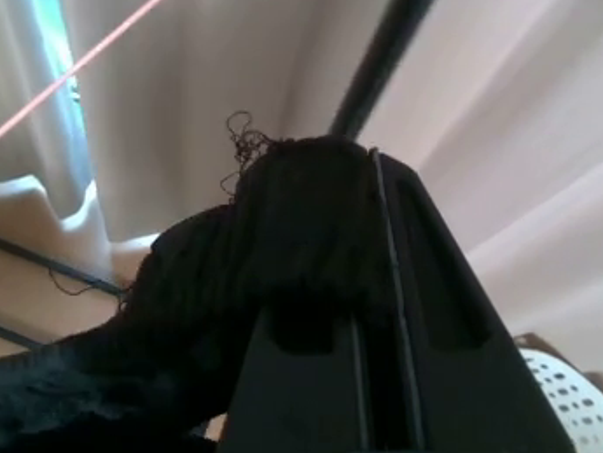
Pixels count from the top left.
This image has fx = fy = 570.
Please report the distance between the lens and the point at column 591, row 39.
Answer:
~44.6 cm
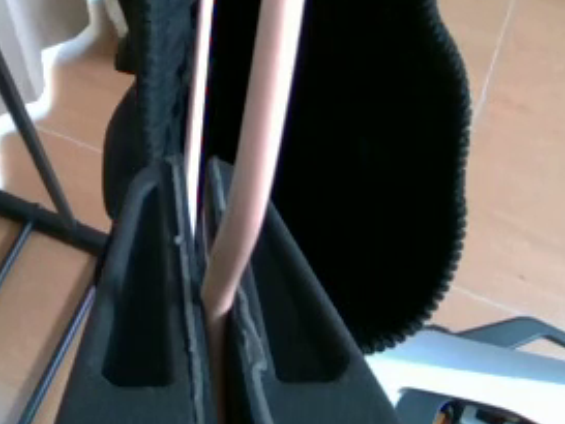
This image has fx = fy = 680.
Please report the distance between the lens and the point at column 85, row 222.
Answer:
~120.2 cm
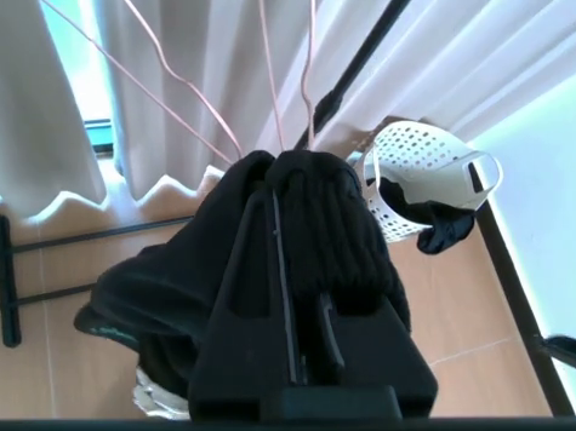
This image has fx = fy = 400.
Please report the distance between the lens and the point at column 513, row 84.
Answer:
~128.2 cm
